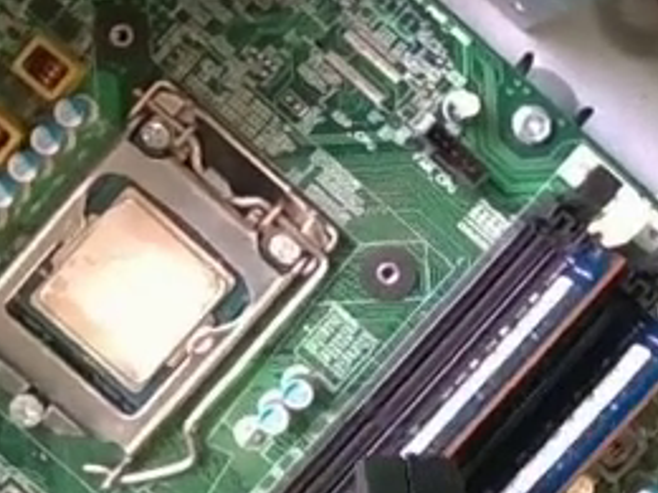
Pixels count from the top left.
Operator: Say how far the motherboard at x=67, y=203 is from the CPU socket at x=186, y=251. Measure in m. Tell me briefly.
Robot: I'd say 0.027 m.
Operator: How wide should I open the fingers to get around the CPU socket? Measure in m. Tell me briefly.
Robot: About 0.067 m, judging by the image.
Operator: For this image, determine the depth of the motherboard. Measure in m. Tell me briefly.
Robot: Depth: 0.208 m.
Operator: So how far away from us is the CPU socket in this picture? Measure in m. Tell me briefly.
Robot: 0.207 m.
